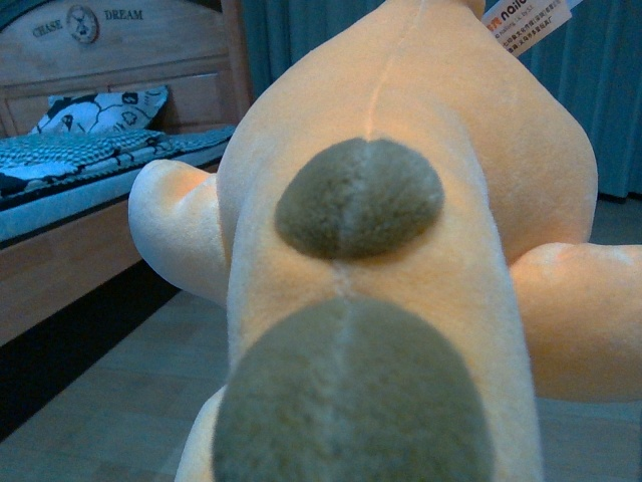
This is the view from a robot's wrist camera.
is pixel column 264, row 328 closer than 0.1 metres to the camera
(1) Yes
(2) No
1
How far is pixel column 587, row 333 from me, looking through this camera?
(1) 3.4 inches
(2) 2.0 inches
1
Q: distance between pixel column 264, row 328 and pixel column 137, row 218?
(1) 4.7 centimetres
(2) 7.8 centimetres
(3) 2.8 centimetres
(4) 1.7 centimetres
2
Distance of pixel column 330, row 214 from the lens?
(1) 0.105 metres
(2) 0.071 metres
2
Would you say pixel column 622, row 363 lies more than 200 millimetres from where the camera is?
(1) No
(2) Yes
1
